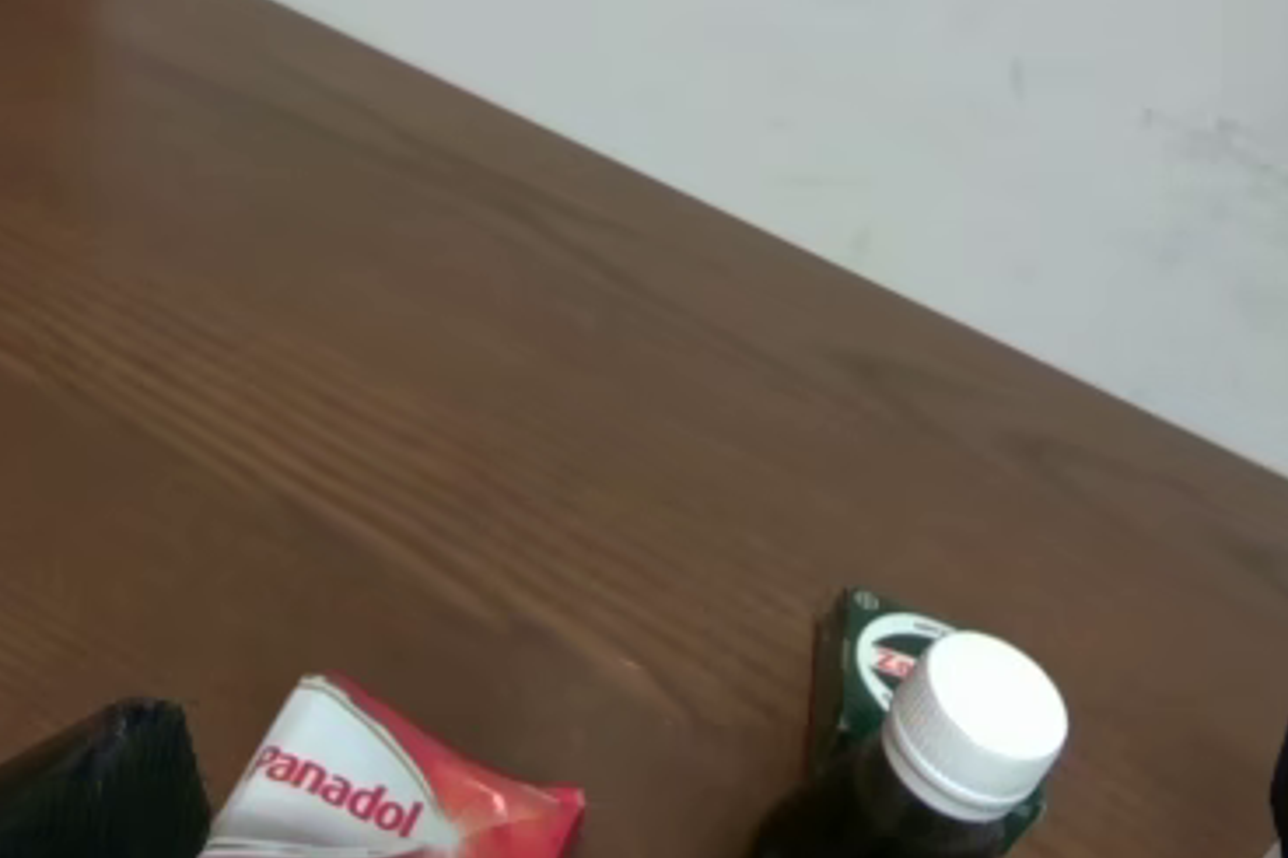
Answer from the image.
The picture puts the white cap at column 978, row 719 at a depth of 0.204 meters.
The breadth of the white cap at column 978, row 719 is about 0.029 meters.
